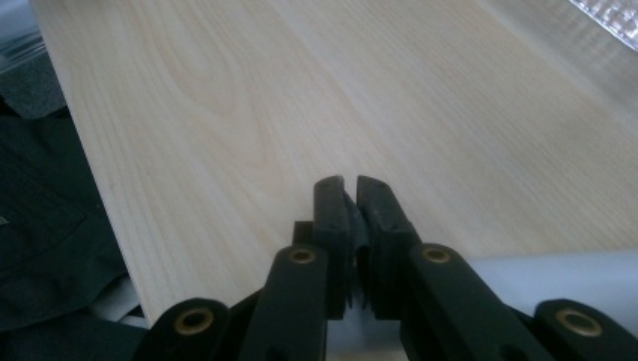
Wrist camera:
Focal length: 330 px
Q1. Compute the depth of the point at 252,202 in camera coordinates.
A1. The depth of the point at 252,202 is 129 mm.

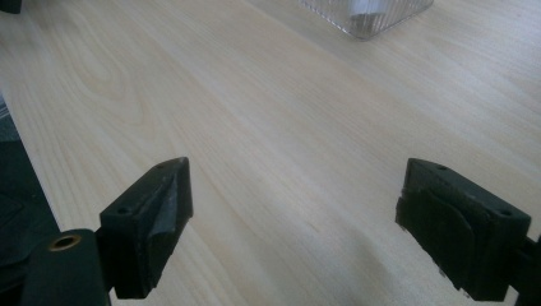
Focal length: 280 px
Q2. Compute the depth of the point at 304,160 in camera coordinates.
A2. The depth of the point at 304,160 is 153 mm.

